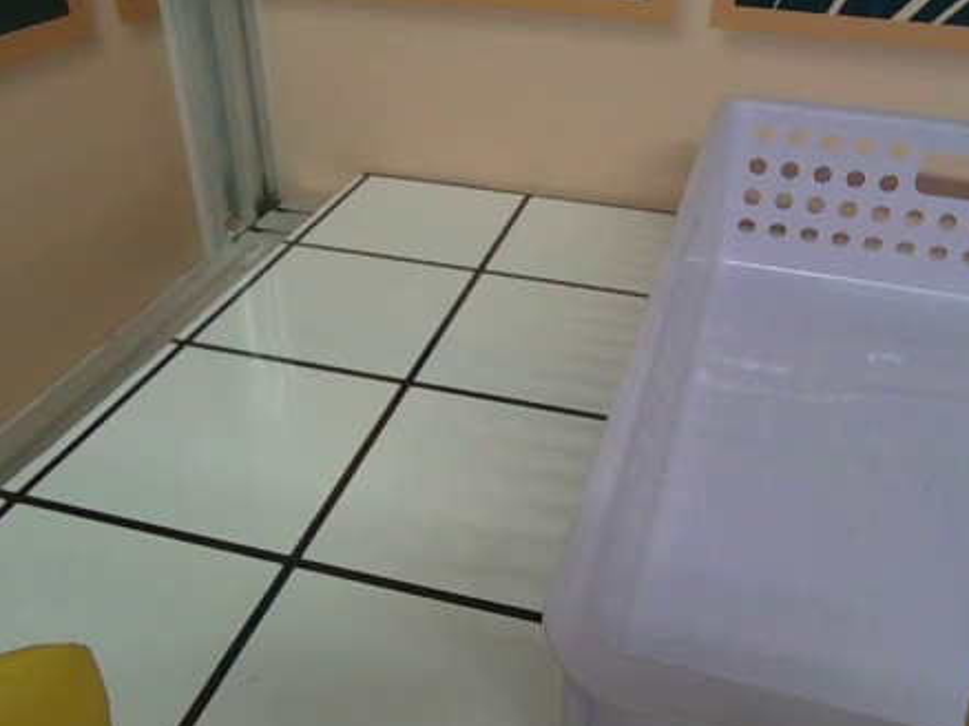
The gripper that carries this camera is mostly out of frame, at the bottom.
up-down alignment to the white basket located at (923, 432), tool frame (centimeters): down: 9
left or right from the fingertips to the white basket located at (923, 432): right
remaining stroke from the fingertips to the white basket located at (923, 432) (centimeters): 21
